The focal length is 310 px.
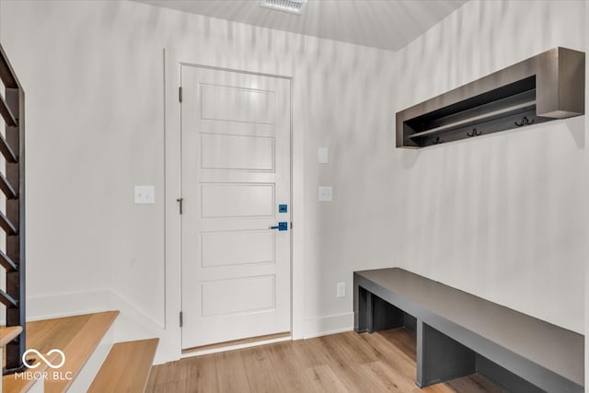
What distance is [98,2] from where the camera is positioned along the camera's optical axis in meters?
2.11

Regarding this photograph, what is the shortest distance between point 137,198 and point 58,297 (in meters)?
0.79

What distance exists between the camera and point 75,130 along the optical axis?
6.79ft

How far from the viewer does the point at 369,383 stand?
199 cm

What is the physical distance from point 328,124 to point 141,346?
2.19 m

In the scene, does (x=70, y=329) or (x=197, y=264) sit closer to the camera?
(x=70, y=329)

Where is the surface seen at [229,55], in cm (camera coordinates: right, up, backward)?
(-50, 108, -240)

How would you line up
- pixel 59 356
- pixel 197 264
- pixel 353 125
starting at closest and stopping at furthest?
pixel 59 356 → pixel 197 264 → pixel 353 125

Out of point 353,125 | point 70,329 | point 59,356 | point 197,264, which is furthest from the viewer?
point 353,125

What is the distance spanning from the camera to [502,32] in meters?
1.97

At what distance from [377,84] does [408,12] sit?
655mm

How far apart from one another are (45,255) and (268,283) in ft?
5.00

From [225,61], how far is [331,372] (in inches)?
93.0

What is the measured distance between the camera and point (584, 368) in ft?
4.00

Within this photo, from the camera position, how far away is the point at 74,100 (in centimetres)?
206

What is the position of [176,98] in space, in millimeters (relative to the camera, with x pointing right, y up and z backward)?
(-856, 706, -2268)

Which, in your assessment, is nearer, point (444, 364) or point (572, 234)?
point (572, 234)

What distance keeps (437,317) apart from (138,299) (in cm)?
198

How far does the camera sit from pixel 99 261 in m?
2.12

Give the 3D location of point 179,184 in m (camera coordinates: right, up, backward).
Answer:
(-0.84, 0.09, -2.28)

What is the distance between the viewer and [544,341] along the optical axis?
1513mm

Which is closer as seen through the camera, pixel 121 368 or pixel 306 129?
pixel 121 368

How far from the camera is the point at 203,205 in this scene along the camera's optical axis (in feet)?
7.79
